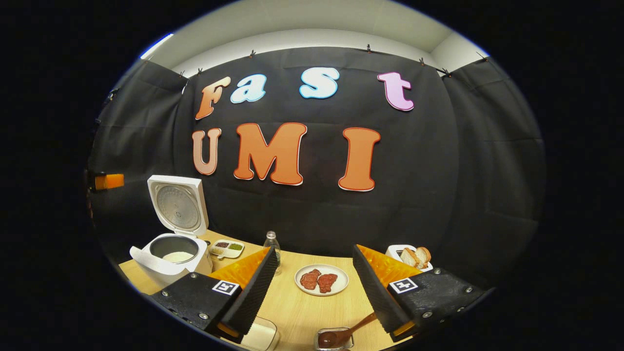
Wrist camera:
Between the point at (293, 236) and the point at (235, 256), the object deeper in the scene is the point at (293, 236).
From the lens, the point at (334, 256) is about 0.688 m away.
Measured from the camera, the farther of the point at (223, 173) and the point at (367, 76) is the point at (223, 173).
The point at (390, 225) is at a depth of 0.637 m.
